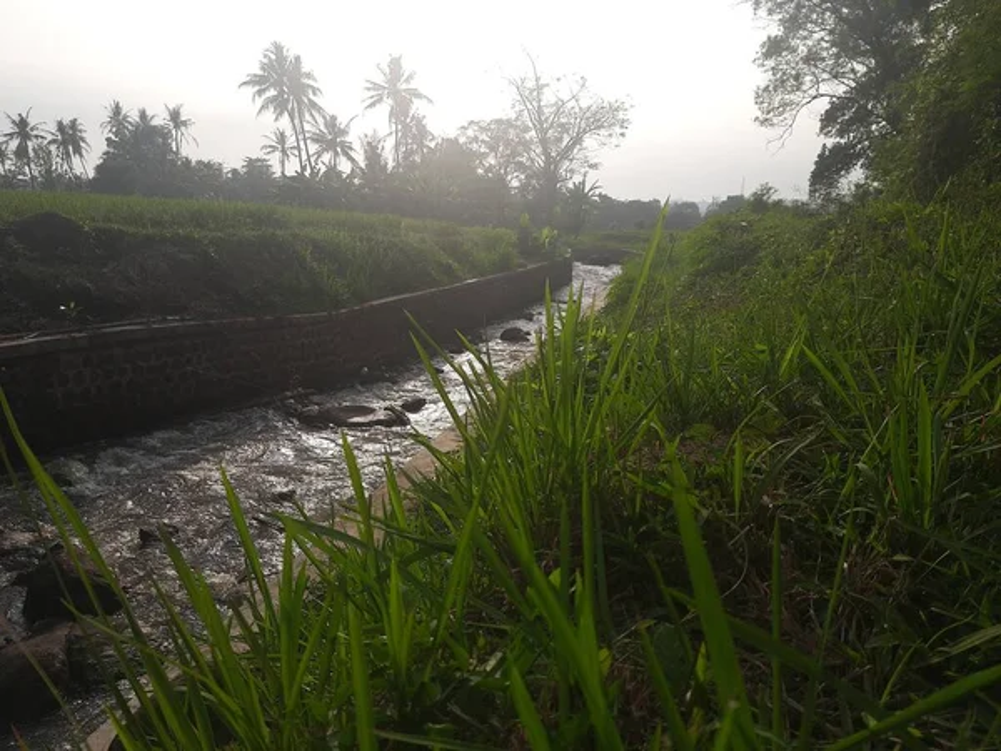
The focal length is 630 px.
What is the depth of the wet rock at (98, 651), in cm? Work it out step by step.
Edges: (83, 626), (83, 688)
Physical size ~ 26.4 cm
Size in the image = 688 - 626 = 62 px
Distance = focal length * physical size / size in the image = 630 * 26.4 / 62 = 268.3 cm
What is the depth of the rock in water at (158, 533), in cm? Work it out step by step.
Edges: (138, 539), (179, 529)
Physical size ~ 25.9 cm
Size in the image = sqrt((179 - 138)**2 + (539 - 529)**2) = 42 px
Distance = focal length * physical size / size in the image = 630 * 25.9 / 42 = 388.5 cm
